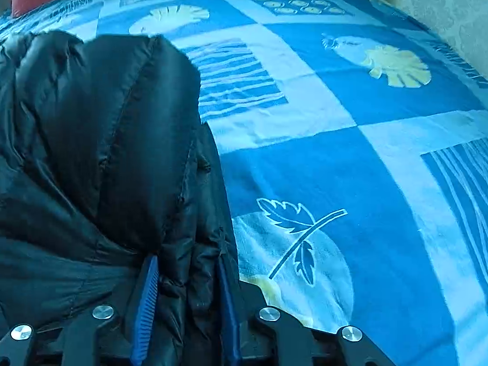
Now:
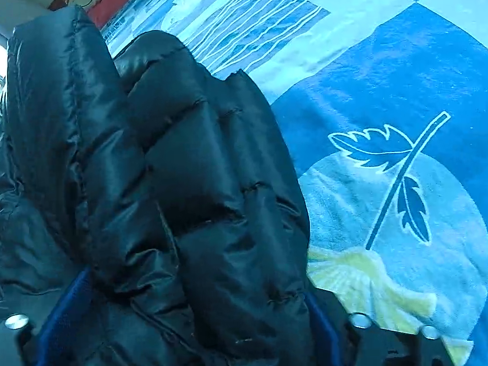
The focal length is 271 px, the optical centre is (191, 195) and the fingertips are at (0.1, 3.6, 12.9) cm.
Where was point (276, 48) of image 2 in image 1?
[234, 110]
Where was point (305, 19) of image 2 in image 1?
[267, 98]
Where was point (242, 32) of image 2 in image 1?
[209, 81]
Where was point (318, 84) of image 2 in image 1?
[260, 156]
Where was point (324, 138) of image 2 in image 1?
[254, 199]
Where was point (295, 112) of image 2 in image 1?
[236, 171]
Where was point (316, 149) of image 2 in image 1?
[245, 205]
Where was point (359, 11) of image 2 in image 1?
[313, 113]
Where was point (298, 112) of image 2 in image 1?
[238, 172]
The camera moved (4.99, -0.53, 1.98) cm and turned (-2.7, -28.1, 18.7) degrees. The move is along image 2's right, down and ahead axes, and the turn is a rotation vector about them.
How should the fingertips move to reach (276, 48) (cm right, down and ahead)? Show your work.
Match in image 1: (234, 110)
Lens distortion: too large to triangulate
Depth ≈ 15.6 cm
Right of the camera ≈ 5.7 cm
Down from the camera ≈ -9.9 cm
From the fingertips = (right, down, depth) - fingertips = (5.7, -9.9, 15.6) - (0.1, 3.6, 12.9) = (5.6, -13.5, 2.7) cm
Between the fingers? no
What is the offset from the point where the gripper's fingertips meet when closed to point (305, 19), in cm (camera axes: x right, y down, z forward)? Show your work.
Match in image 1: (267, 98)
Lens distortion: too large to triangulate
Depth ≈ 14.5 cm
Right of the camera ≈ 7.9 cm
Down from the camera ≈ -12.1 cm
From the fingertips = (right, down, depth) - fingertips = (7.9, -12.1, 14.5) - (0.1, 3.6, 12.9) = (7.8, -15.7, 1.6) cm
Between the fingers? no
